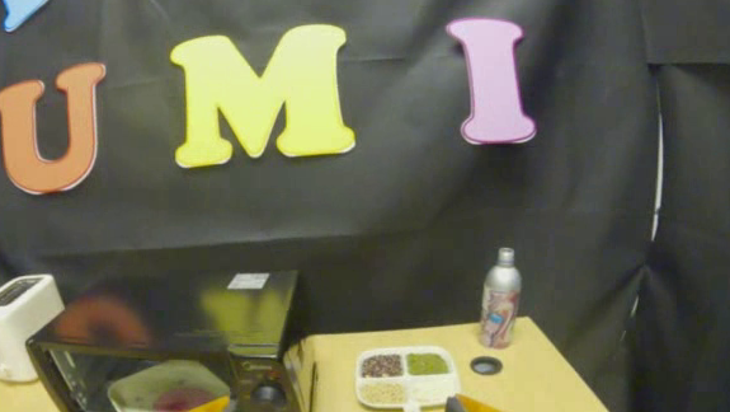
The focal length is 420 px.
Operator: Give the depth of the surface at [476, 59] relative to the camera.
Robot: Approx. 0.763 m.
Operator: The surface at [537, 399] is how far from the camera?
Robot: Approx. 0.487 m.
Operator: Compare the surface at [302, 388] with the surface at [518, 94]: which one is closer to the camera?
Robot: The surface at [302, 388].
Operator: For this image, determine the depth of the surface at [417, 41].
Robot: Approx. 0.757 m.
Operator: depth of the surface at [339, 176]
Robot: Approx. 0.780 m.
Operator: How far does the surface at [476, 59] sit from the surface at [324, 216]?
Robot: Approx. 0.482 m.
